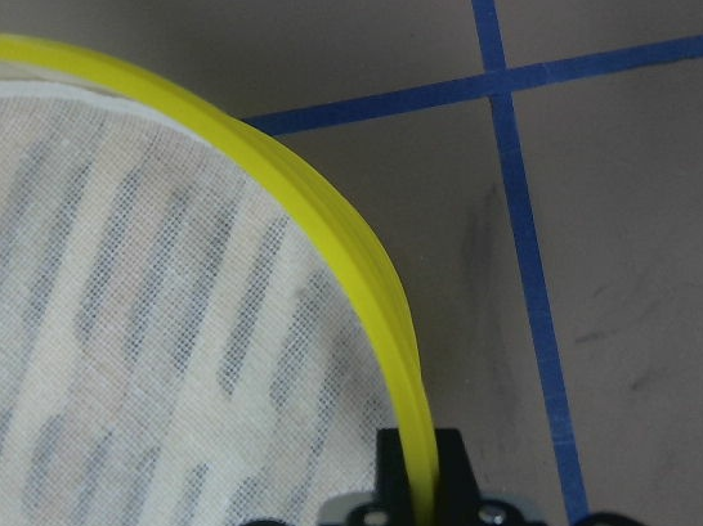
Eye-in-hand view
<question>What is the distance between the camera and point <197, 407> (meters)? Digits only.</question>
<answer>0.18</answer>
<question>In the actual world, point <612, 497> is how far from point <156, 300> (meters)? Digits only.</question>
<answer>0.21</answer>
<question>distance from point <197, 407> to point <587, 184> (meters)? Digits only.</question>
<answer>0.19</answer>
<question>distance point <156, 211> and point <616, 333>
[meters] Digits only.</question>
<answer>0.20</answer>
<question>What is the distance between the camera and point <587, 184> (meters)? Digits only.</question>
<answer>0.26</answer>
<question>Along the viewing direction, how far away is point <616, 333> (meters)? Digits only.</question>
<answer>0.26</answer>
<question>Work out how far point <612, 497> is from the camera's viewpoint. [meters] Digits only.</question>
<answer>0.26</answer>
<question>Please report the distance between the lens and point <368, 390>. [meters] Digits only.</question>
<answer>0.16</answer>
